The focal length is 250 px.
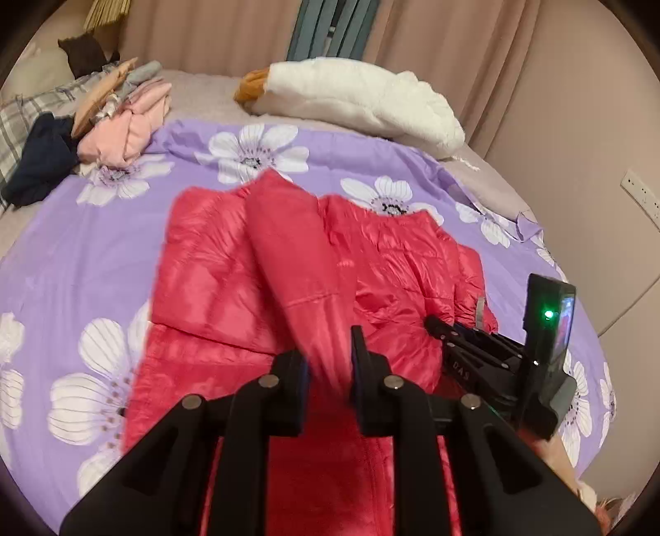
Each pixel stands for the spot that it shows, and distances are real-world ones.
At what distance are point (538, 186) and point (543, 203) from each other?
0.095 m

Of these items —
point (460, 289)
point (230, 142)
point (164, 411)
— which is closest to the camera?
point (164, 411)

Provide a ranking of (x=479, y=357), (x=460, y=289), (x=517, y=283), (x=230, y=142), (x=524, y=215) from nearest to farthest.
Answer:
(x=479, y=357) → (x=460, y=289) → (x=517, y=283) → (x=230, y=142) → (x=524, y=215)

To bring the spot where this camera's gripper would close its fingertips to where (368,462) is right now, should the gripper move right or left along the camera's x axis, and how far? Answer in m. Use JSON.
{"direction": "right", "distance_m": 0.027}

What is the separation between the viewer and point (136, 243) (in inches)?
10.23

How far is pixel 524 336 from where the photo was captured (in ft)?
0.990

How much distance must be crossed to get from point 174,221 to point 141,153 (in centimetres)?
38.5

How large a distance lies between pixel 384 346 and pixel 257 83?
1.909 feet

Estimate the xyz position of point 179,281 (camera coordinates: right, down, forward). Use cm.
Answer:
(-13.0, 1.0, 19.2)

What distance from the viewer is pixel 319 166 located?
1.598 feet

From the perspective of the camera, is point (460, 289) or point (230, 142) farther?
point (230, 142)

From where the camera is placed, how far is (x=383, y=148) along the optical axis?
0.488m

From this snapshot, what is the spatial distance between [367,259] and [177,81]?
1125 mm

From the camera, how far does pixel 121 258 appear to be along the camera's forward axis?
0.237 m

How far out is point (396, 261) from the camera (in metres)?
0.250

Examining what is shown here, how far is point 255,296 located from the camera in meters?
0.206

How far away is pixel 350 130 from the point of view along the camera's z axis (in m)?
0.514

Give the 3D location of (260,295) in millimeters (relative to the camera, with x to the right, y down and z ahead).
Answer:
(-58, 21, 207)

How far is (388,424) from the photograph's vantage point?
0.066 meters

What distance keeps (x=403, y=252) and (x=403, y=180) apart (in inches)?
12.95

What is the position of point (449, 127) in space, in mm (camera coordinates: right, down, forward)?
(295, -353, 506)

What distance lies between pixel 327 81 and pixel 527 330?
1.930ft

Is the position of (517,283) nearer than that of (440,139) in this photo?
Yes

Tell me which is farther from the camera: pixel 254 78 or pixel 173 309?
pixel 254 78

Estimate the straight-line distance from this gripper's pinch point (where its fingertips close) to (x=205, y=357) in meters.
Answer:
0.108

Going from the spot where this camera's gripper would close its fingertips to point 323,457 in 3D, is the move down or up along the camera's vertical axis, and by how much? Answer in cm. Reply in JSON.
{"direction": "down", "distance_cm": 9.0}

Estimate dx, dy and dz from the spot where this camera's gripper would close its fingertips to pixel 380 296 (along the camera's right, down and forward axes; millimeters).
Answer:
(46, -11, 95)
